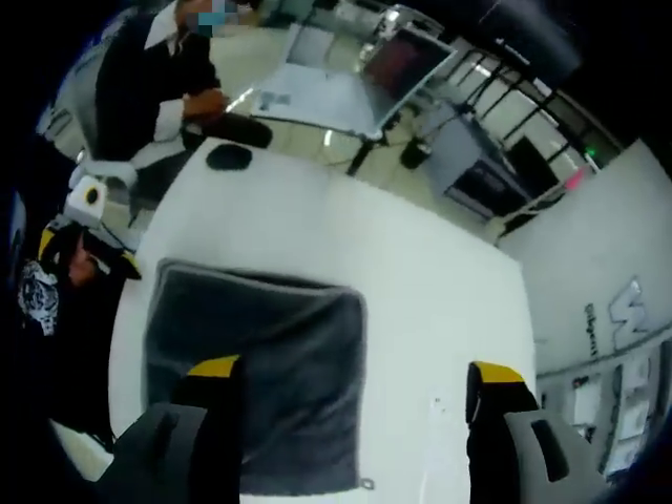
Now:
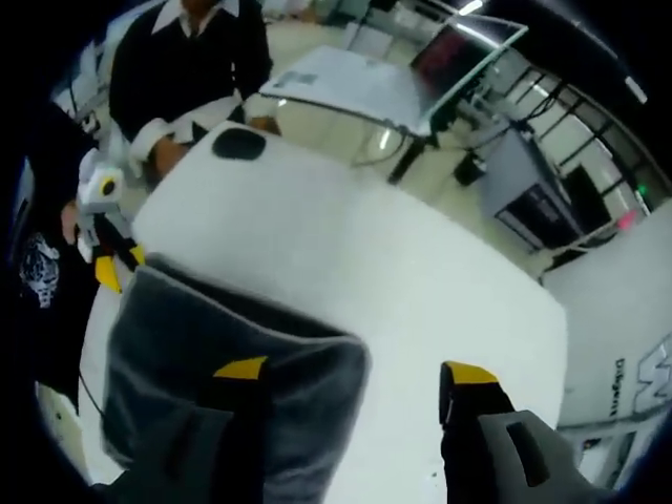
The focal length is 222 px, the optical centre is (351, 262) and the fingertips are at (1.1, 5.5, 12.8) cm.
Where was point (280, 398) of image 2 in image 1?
[302, 346]
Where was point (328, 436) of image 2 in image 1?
[347, 372]
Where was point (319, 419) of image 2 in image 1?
[337, 359]
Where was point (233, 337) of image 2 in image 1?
[255, 304]
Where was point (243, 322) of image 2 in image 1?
[264, 289]
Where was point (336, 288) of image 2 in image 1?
[330, 256]
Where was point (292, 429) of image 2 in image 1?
[319, 371]
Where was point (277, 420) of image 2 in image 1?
[304, 366]
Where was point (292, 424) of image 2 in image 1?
[318, 366]
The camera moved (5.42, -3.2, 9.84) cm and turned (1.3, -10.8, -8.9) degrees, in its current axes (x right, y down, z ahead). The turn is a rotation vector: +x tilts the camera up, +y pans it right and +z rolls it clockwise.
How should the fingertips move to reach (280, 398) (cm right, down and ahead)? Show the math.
Same point in image 1: (302, 346)
Lens distortion: too large to triangulate
Depth by eye: about 20.7 cm
Right of the camera: about -7.9 cm
Down from the camera: about 15.4 cm
Offset = (right, down, depth) - fingertips = (-7.9, 15.4, 20.7) - (1.1, 5.5, 12.8) = (-9.0, 9.9, 7.9) cm
Between the fingers? no
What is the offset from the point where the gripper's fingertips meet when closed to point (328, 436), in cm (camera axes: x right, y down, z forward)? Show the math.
Same point in image 1: (347, 372)
Lens distortion: too large to triangulate
Depth by eye: about 20.4 cm
Right of the camera: about -2.8 cm
Down from the camera: about 20.8 cm
Offset = (right, down, depth) - fingertips = (-2.8, 20.8, 20.4) - (1.1, 5.5, 12.8) = (-3.9, 15.3, 7.6) cm
Between the fingers? no
